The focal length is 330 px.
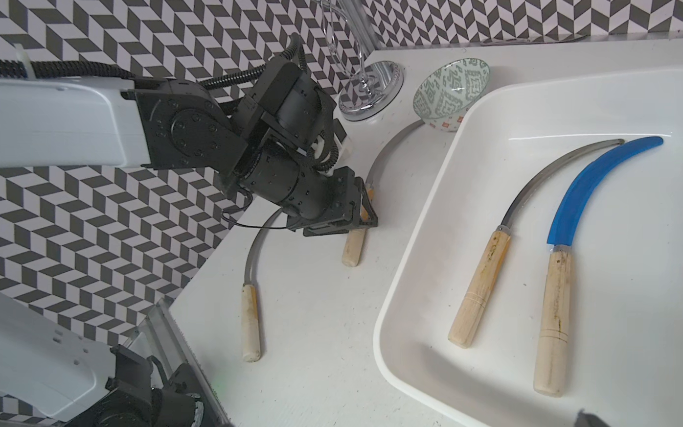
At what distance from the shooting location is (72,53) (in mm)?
550

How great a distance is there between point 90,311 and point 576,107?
823mm

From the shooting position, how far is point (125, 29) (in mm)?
582

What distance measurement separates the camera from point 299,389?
0.395 m

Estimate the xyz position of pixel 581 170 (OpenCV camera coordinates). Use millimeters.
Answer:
(277, -46, 352)

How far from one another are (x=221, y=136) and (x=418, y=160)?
300 mm

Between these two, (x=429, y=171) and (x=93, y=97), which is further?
(x=429, y=171)

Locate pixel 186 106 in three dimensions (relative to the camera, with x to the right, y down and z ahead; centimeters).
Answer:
(-12.2, -7.8, 29.1)

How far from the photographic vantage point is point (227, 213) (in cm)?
74.5

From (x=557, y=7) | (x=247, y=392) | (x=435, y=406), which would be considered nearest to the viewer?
(x=435, y=406)

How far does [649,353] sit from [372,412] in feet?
0.844

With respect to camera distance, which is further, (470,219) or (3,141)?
(470,219)

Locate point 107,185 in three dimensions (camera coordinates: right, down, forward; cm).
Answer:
(-38.6, -3.8, 60.9)

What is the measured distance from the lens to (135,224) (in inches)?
25.46

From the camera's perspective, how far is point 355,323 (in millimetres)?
402

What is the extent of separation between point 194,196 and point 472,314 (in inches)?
22.92

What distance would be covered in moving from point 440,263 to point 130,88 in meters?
0.319

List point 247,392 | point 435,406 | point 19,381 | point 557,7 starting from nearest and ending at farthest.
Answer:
point 435,406 < point 19,381 < point 247,392 < point 557,7

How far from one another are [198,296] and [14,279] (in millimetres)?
257

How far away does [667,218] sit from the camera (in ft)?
0.905

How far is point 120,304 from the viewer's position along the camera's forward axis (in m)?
0.666

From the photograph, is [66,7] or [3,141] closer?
[3,141]

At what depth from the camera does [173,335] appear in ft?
1.948
